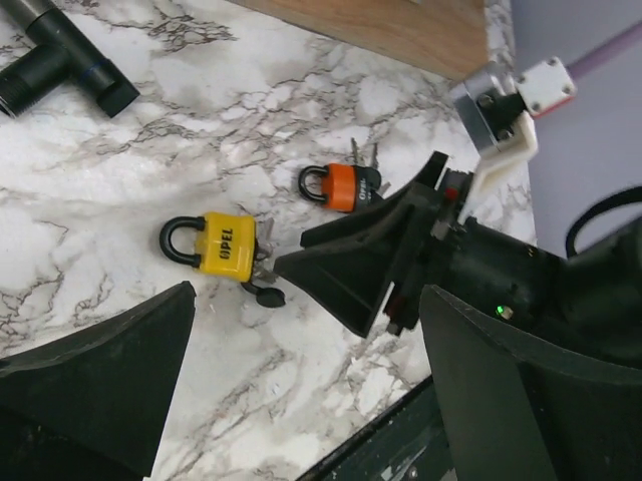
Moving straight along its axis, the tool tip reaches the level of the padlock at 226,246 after 9.4 centimetres.
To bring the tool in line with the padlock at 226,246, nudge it left.
